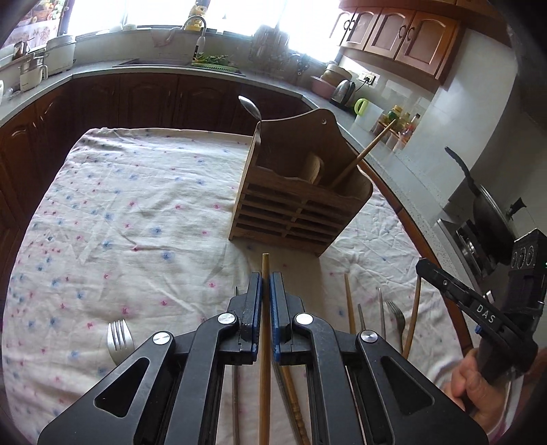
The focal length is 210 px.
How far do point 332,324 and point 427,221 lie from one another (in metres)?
0.42

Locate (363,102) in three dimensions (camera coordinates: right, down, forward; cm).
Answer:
(53.2, -64.5, 88.8)

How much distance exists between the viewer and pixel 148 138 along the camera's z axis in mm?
380

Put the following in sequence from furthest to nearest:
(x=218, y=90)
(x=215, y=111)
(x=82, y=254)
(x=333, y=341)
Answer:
(x=215, y=111) > (x=218, y=90) > (x=82, y=254) > (x=333, y=341)

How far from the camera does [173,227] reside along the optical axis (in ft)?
0.85

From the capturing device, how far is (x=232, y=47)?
112.5 cm

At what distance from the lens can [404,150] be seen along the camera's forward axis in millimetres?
785

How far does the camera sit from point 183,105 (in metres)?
0.99

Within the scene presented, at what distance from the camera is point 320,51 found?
136.5cm

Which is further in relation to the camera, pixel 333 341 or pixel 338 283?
pixel 338 283

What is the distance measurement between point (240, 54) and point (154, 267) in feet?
5.30

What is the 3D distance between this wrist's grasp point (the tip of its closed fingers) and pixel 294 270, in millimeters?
158

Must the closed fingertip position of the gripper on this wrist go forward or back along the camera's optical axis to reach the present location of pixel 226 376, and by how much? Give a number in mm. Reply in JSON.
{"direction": "forward", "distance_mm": 33}

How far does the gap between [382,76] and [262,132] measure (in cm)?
153.9

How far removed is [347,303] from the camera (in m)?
0.27

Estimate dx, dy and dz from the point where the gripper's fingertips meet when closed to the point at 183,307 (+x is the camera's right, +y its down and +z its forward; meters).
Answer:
(-0.082, 0.051, 0.067)

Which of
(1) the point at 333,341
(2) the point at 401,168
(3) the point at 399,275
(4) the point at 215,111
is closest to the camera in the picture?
(1) the point at 333,341

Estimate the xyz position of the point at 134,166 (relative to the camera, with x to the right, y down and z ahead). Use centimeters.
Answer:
(-22.7, -10.3, 31.2)

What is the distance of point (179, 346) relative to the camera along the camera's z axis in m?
0.06

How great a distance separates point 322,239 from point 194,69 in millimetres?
1107

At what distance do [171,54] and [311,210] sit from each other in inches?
63.99

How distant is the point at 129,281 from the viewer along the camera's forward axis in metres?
0.19

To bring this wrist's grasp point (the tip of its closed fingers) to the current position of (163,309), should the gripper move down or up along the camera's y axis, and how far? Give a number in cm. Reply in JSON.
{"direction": "down", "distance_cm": 5.2}

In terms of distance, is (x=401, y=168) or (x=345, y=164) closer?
(x=345, y=164)

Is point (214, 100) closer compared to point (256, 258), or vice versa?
point (256, 258)

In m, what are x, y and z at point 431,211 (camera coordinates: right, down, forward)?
(0.535, -0.043, 0.513)

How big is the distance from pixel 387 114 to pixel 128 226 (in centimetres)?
148.9
